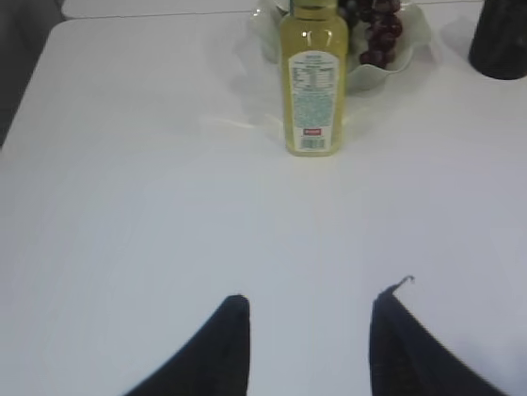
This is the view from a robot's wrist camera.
Operator: Give the straight-line distance between the bottle and the tool tip. [cm]
Robot: 33.0cm
